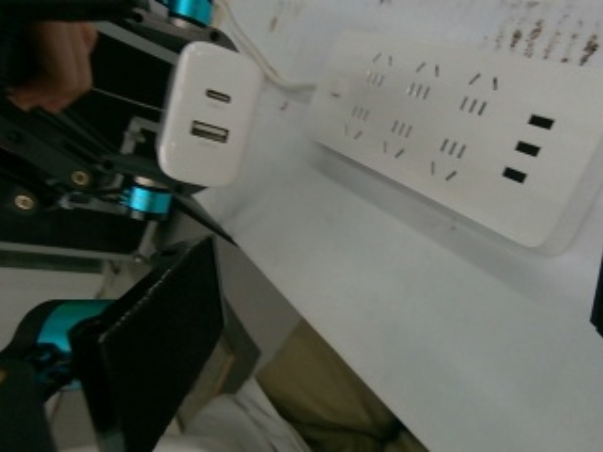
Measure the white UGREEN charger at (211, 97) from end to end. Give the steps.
True size ≈ 4.6 cm
Edge pixels: (189, 181), (225, 50)
Size in pixels = √((225 − 189)² + (181 − 50)²) = 136 px
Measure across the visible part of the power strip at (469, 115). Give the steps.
True size ≈ 8.3 cm
Edge pixels: (429, 196), (499, 56)
Size in pixels = √((499 − 429)² + (196 − 56)²) = 157 px
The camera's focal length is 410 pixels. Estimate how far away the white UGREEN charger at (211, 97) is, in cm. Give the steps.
Distance from the camera = focal length × true size ÷ size in pixels = 410 × 4.6 ÷ 136 = 13.9 cm
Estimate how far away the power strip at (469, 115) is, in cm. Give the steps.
Distance from the camera = focal length × true size ÷ size in pixels = 410 × 8.3 ÷ 157 = 21.7 cm
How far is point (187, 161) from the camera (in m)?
0.14
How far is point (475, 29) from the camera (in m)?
0.27
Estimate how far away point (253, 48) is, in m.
0.46
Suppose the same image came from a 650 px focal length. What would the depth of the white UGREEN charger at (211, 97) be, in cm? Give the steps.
Distance from the camera = focal length × true size ÷ size in pixels = 650 × 4.6 ÷ 136 = 22.0 cm
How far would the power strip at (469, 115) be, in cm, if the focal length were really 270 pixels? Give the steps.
Distance from the camera = focal length × true size ÷ size in pixels = 270 × 8.3 ÷ 157 = 14.3 cm
